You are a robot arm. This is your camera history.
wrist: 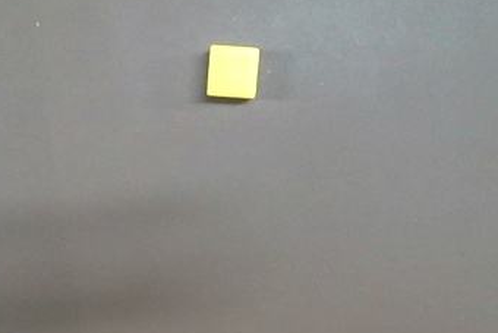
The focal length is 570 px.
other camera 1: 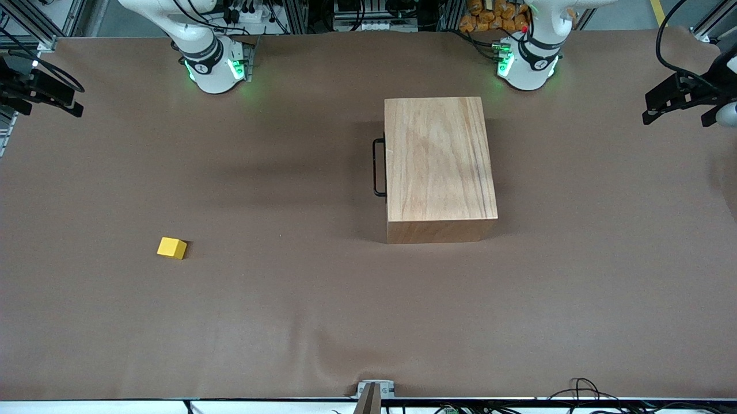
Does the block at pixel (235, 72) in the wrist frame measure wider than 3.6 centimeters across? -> Yep.
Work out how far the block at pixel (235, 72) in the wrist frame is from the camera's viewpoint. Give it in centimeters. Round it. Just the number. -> 59
